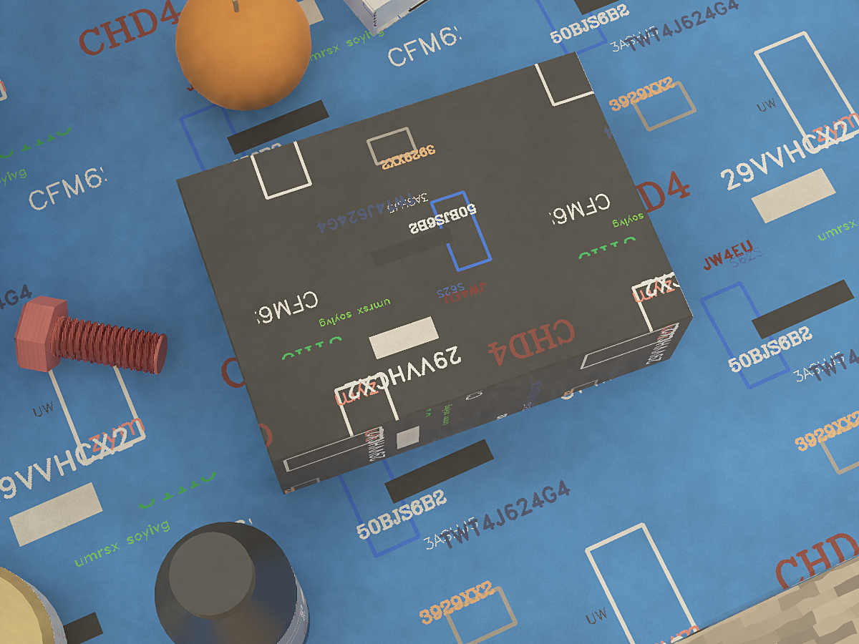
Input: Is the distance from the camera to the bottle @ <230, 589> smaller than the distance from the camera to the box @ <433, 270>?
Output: Yes.
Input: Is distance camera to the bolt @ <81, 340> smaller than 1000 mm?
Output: Yes.
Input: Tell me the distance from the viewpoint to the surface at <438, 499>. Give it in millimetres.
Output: 687
